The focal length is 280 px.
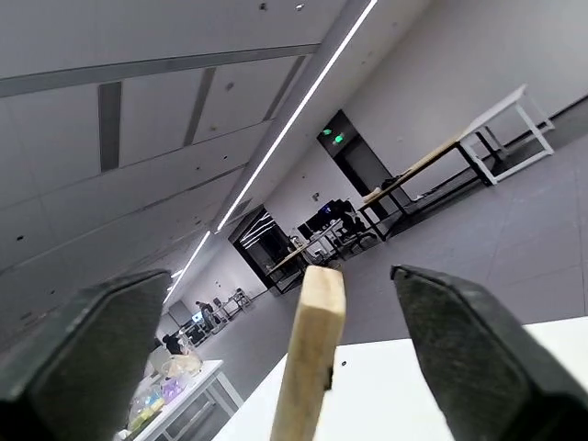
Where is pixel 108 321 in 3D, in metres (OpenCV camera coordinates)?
(-0.042, 0.019, 0.065)

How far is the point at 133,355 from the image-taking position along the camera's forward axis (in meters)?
0.075

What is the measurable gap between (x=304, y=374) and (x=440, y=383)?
0.036m

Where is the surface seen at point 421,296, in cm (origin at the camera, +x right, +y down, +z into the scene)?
(3.7, 1.6, 8.1)

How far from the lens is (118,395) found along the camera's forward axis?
0.069 m

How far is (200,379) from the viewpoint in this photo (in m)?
1.235

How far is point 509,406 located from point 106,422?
0.086m

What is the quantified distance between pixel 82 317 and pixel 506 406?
0.087m

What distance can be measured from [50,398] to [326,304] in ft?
0.204

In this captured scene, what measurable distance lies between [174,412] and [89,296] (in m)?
1.330

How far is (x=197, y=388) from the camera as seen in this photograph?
1198 millimetres

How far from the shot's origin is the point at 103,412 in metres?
0.064

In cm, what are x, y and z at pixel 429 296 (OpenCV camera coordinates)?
(3.8, 1.5, 7.7)

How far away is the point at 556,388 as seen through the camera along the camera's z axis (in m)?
0.045

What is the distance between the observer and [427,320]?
0.077 meters

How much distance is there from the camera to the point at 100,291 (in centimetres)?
6.8

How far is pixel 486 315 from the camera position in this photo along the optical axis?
6.0cm
